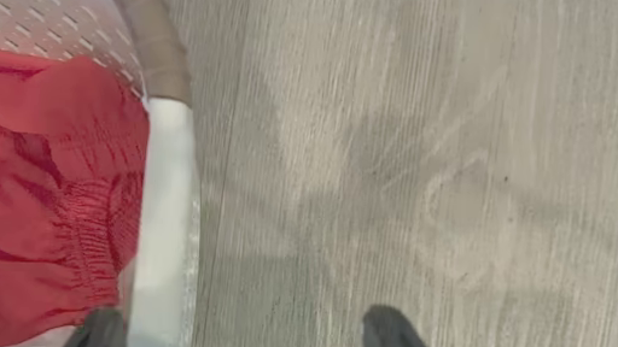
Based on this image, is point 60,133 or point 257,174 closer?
point 60,133

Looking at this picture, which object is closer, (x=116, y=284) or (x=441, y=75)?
(x=116, y=284)

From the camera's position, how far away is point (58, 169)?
0.22 metres

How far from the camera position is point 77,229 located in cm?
23.6

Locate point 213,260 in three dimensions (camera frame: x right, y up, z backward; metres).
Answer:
(-0.046, -0.041, -0.278)

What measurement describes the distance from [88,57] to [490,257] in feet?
0.63

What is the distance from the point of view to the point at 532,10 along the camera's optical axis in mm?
293

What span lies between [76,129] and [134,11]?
8.8 cm

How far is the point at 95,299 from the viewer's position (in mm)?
232

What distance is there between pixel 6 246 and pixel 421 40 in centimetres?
20.5

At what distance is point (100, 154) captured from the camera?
219 mm

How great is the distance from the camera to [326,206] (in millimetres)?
283

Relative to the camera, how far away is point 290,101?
0.944 ft

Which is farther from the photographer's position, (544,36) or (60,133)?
(544,36)

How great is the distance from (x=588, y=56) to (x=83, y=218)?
236mm

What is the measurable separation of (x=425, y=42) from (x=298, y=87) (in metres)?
0.06

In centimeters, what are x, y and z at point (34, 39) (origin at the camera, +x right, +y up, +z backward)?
(-10.3, 5.1, -21.8)

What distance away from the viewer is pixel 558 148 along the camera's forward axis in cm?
28.6

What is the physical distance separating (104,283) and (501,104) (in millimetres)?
195

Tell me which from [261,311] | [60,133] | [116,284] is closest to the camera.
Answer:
[60,133]

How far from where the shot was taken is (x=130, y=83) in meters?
0.22

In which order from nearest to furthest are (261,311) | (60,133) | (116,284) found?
(60,133), (116,284), (261,311)

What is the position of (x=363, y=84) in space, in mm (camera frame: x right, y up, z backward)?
(25, 41, -289)
